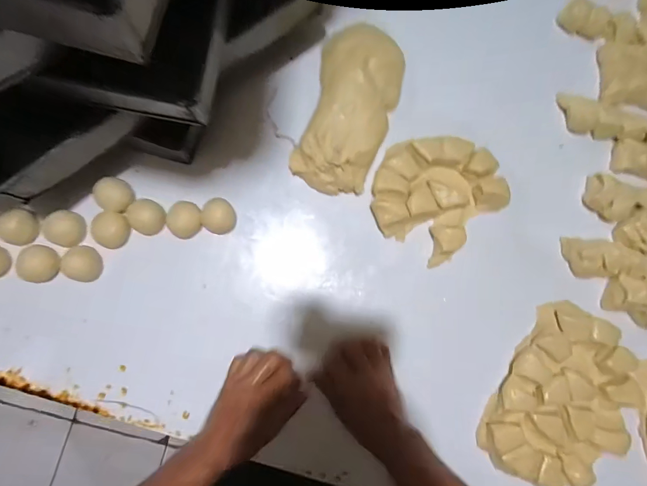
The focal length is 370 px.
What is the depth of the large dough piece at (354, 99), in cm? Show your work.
Opposite edges: (375, 26), (325, 194)
Physical size ≈ 24.4 cm
Apparent size = √((375 - 325)² + (194 - 26)²) = 175 px
Distance from the camera = focal length · physical size / apparent size = 370 · 24.4 / 175 = 51.6 cm
